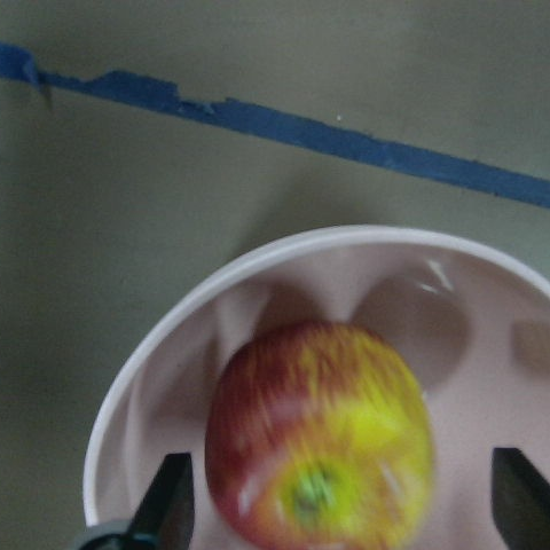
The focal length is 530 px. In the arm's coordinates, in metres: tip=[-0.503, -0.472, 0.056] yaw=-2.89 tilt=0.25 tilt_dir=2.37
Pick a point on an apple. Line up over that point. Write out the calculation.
Apple: at (321, 455)
Spot straight below the gripper: (338, 467)
Gap right in the picture ~ -0.007 m
Gap up in the picture ~ 0.012 m
Picture right, in the arm's axes = (cos(yaw), sin(yaw)) = (cos(-2.89), sin(-2.89)) = (-0.969, -0.249)
Picture up, in the arm's axes = (-sin(yaw), cos(yaw)) = (0.249, -0.969)
Move = gap right * picture right + gap up * picture up = -0.007 * (-0.969, -0.249) + 0.012 * (0.249, -0.969) = (0.010, -0.010) m
New position = tip + move = (-0.503, -0.472) + (0.010, -0.010) = (-0.493, -0.482) m
Length of the move = sqrt(0.010**2 + (-0.010)**2) = 0.014 m
Lined up to begin with (within 0.02 m)? 0.014 < 0.02, so yes
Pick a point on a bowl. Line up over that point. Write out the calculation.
Bowl: at (507, 361)
Spot straight below the gripper: (338, 467)
Gap right in the picture ~ 0.067 m
Gap up in the picture ~ 0.018 m
Picture right, in the arm's axes = (cos(yaw), sin(yaw)) = (cos(-2.89), sin(-2.89)) = (-0.969, -0.249)
Picture up, in the arm's axes = (-sin(yaw), cos(yaw)) = (0.249, -0.969)
Move = gap right * picture right + gap up * picture up = 0.067 * (-0.969, -0.249) + 0.018 * (0.249, -0.969) = (-0.060, -0.034) m
New position = tip + move = (-0.503, -0.472) + (-0.060, -0.034) = (-0.563, -0.506) m
Length of the move = sqrt((-0.060)**2 + (-0.034)**2) = 0.069 m
Lined up to begin with (within 0.02 m)? 0.069 >= 0.02, so no
